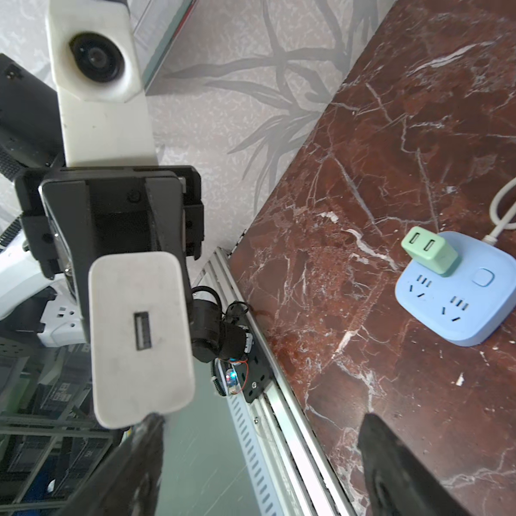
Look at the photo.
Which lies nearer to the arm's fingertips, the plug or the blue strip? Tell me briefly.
The plug is closer.
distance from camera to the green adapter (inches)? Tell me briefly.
I'd say 11 in.
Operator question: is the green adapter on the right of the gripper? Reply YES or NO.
YES
